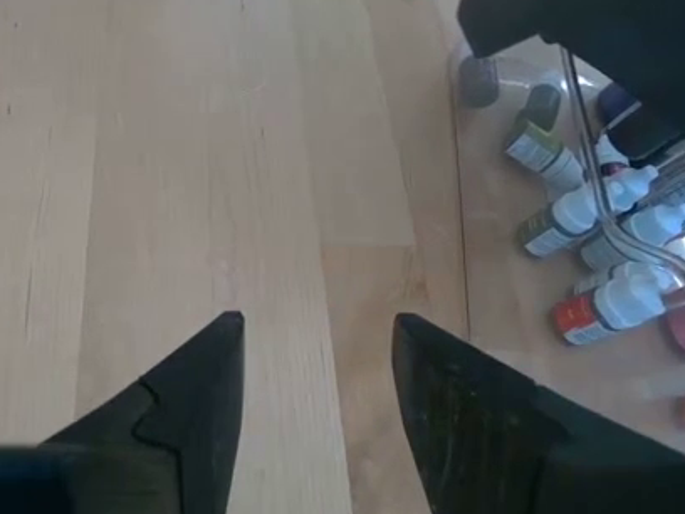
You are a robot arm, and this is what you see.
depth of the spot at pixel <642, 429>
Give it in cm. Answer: 25.3
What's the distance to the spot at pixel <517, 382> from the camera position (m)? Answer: 0.079
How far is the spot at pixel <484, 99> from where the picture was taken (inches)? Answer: 12.2
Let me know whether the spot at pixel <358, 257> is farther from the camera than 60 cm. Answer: No.
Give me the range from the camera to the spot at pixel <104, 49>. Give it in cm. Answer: 22.6
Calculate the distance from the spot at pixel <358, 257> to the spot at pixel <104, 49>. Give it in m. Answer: 0.142
